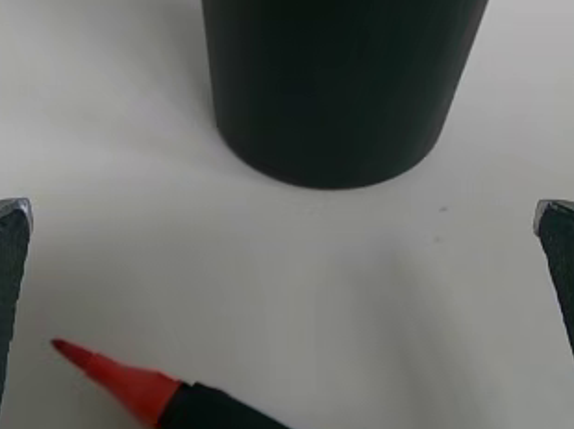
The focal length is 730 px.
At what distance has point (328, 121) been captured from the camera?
6.16 inches

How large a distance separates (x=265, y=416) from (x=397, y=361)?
30 mm

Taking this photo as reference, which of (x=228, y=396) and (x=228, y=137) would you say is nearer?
(x=228, y=396)

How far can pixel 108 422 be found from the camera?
13.5cm

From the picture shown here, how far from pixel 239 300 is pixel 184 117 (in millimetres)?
58

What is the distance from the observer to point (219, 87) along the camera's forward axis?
16.7 cm

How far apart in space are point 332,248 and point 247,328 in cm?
2.9

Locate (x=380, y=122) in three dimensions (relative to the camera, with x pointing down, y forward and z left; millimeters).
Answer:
(-20, 159, -20)

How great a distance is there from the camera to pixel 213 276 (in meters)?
0.159

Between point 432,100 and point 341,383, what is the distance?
0.064m

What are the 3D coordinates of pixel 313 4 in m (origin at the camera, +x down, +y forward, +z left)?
(-0.039, 0.134, -0.005)

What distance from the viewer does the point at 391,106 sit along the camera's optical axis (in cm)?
15.6

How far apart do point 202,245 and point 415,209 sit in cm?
5.1

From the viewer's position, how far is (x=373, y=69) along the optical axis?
0.480 ft

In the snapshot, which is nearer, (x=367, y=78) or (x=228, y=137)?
(x=367, y=78)

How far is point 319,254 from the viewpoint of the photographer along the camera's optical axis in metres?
0.166

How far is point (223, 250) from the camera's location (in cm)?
16.4

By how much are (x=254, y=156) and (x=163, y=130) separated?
2.8 centimetres

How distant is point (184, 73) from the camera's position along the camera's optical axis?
200mm

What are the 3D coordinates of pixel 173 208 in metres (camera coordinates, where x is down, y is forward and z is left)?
(-0.002, 0.171, 0.027)
